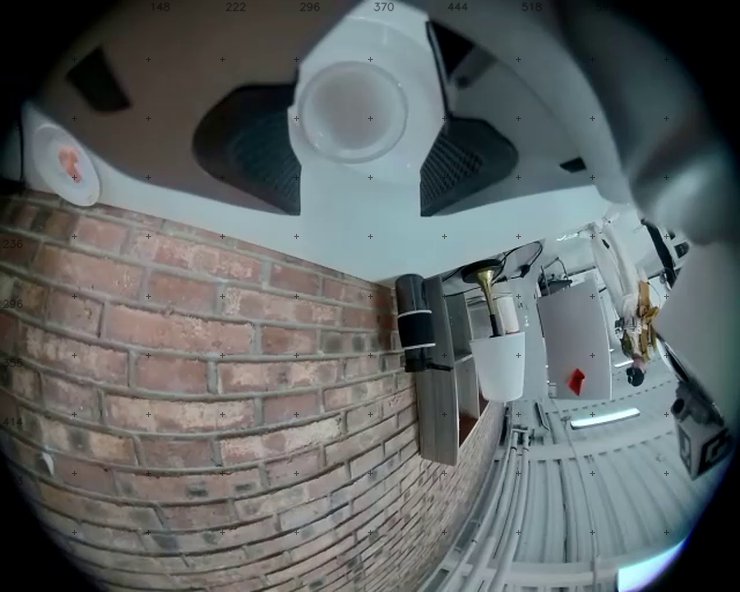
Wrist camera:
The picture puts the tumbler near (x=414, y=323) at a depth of 41.4 cm.
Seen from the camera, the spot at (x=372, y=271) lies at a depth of 42.9 cm.
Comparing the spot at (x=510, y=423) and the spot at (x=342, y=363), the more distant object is the spot at (x=510, y=423).
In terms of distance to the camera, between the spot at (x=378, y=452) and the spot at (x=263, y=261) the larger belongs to the spot at (x=378, y=452).
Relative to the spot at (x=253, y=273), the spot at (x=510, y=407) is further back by 237.0 cm.
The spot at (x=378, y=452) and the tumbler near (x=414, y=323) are 34.9 cm apart.
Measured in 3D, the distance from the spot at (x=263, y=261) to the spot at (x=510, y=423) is 396.2 cm.
